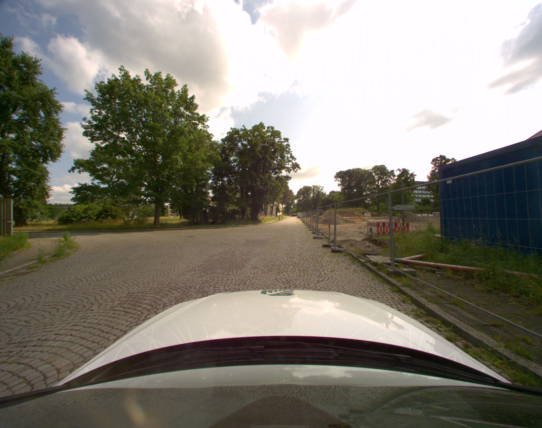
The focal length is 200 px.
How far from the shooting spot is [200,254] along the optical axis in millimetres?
7908

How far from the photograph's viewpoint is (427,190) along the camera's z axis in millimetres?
3654

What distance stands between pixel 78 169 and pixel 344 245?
5044 cm

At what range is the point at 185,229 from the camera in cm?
2302

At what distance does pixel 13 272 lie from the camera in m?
6.47

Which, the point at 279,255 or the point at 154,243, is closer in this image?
the point at 279,255

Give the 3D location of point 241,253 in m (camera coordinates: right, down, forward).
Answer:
(-1.27, 1.53, 7.72)

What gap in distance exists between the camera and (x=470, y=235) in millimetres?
6311

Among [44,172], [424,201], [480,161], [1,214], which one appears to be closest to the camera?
[424,201]

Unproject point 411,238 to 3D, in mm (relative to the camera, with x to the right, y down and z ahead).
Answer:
(4928, 913, 7299)

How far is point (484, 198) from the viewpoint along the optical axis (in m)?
5.82

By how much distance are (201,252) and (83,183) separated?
5041 cm

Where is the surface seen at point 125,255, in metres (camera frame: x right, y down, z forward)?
(-6.15, 1.73, 8.38)

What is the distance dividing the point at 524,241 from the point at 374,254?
3.27m

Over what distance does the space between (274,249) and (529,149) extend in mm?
7639

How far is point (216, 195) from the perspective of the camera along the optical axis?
32.7 meters

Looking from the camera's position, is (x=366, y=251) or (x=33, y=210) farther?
(x=33, y=210)

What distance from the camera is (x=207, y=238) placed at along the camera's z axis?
43.4ft

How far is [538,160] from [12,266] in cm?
1489

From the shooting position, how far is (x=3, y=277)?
6.06 meters

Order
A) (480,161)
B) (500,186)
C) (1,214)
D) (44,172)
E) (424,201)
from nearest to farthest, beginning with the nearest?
(500,186) < (424,201) < (480,161) < (1,214) < (44,172)

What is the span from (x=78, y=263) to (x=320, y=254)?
8.75 m

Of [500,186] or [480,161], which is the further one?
[480,161]
